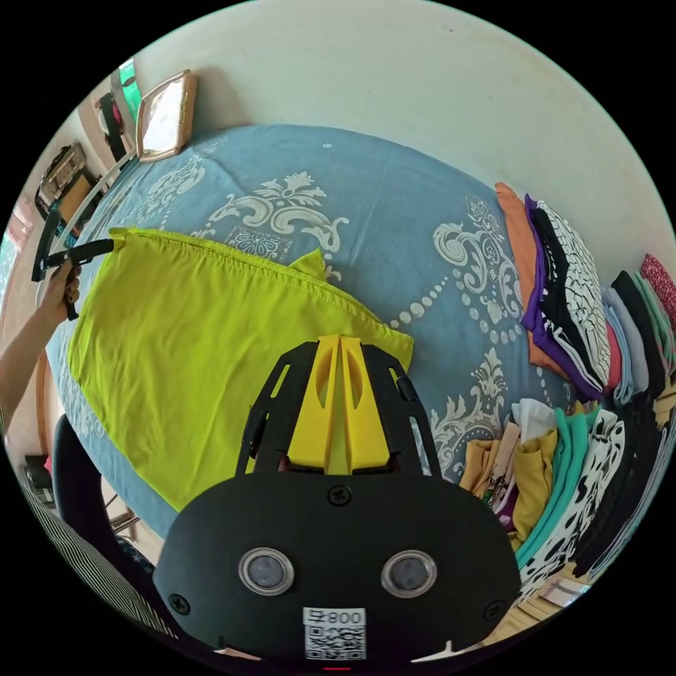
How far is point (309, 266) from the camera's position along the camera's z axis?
0.222 m

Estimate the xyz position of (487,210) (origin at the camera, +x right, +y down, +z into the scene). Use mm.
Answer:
(351, -317, 327)

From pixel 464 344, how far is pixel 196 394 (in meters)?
0.365

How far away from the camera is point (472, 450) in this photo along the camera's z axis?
0.196 meters

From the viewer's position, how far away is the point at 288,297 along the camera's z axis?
0.210 m

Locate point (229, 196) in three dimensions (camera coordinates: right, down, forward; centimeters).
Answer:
(-22.0, -29.1, 28.7)

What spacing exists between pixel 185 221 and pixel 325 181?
289 mm

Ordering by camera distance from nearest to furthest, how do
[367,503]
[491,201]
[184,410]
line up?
[367,503] < [184,410] < [491,201]

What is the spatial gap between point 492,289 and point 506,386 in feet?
0.543

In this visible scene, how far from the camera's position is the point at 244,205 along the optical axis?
28.2 centimetres

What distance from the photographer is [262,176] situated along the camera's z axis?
11.80 inches

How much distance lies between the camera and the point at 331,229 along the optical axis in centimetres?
27.7

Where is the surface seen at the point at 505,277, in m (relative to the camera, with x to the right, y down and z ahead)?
(0.315, -0.126, 0.285)

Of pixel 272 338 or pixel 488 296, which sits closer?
pixel 272 338

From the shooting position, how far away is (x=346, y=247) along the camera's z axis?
0.271 meters

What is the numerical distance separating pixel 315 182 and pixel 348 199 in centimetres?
8.3

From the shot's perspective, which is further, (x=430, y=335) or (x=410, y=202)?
(x=410, y=202)

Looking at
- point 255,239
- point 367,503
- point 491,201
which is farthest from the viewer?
point 491,201

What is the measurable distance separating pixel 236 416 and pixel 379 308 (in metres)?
0.223

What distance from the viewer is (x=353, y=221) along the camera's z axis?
282 millimetres

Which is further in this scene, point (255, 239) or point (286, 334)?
point (255, 239)

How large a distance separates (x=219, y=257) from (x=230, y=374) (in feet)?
0.574

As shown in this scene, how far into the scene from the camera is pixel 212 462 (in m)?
0.190
